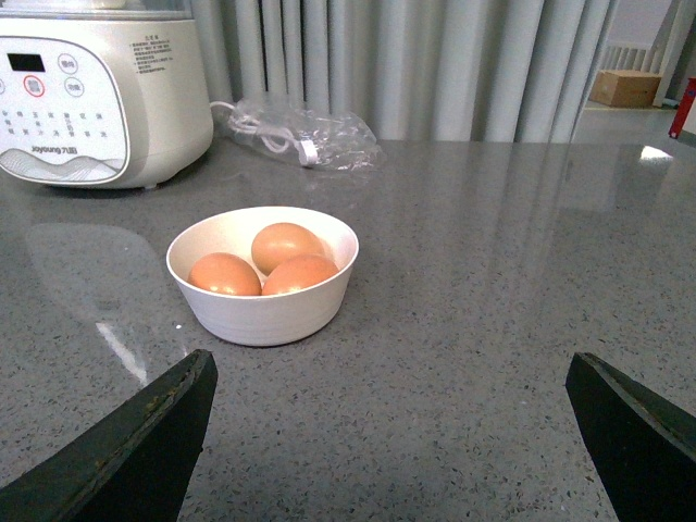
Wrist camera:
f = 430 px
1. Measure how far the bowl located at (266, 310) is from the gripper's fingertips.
Approximately 14.0 centimetres
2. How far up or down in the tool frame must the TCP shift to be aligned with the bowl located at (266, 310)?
6.6 centimetres down
